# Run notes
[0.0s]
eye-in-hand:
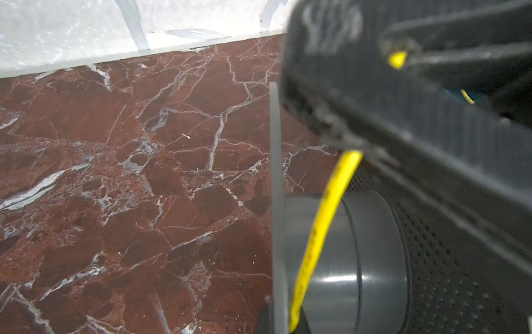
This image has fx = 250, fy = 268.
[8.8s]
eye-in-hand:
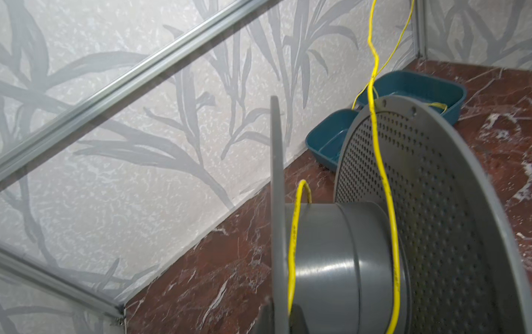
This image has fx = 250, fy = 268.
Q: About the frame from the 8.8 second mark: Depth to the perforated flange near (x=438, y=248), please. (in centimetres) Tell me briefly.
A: Roughly 9.2 cm from the viewpoint.
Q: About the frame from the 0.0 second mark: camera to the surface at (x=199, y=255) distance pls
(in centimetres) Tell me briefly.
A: 25.8 cm from the camera.
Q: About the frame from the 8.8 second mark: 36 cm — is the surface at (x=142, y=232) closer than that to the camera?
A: No.
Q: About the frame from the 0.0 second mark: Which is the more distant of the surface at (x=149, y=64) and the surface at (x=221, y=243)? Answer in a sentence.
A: The surface at (x=149, y=64) is further away.
